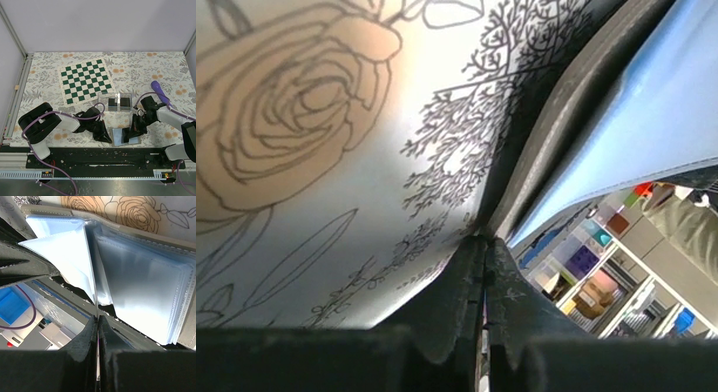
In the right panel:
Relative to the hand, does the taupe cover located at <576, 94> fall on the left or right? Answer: Right
